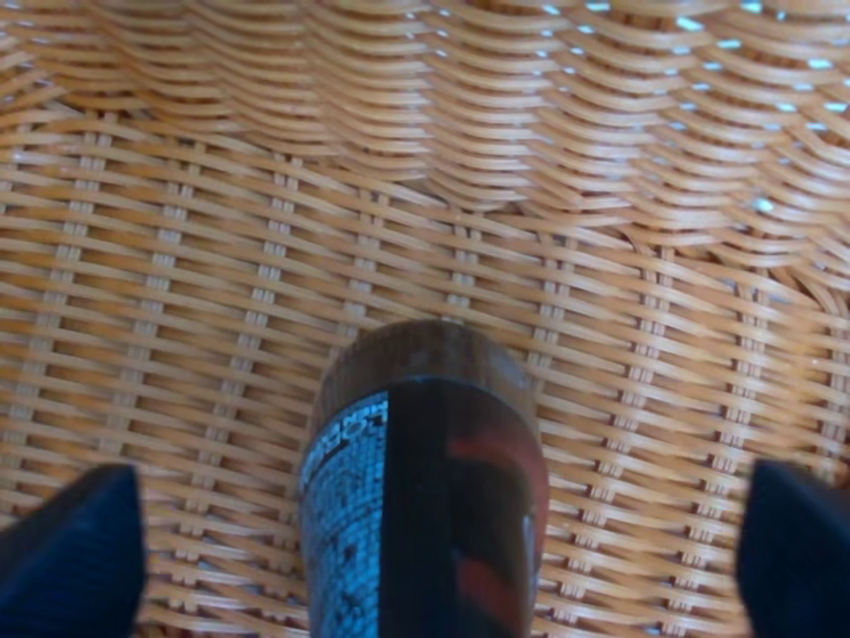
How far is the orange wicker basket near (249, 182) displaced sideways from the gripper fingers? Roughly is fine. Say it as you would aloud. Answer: Left five centimetres
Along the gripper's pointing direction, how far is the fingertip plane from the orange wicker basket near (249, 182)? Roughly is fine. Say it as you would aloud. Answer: Ten centimetres
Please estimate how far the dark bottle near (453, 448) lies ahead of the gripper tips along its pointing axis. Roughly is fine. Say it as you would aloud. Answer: Two centimetres
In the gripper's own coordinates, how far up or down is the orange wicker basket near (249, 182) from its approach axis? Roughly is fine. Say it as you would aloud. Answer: Up three centimetres
